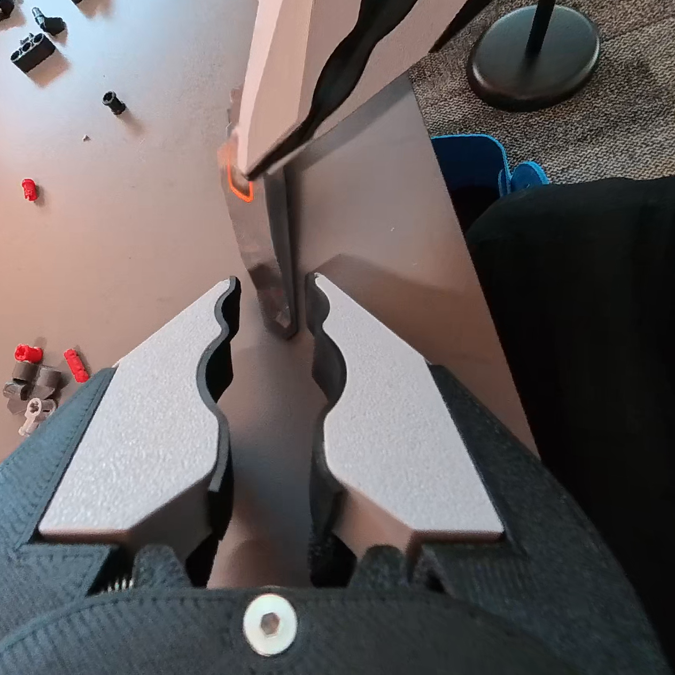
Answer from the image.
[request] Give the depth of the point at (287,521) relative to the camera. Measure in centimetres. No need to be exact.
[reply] 14 cm
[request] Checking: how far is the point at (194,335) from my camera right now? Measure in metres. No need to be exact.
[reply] 0.10 m
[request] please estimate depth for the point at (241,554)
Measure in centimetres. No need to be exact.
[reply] 14 cm
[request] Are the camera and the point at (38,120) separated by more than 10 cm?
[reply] yes
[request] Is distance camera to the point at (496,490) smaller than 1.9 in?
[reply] no
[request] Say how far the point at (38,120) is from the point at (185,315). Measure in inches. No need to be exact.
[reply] 7 in
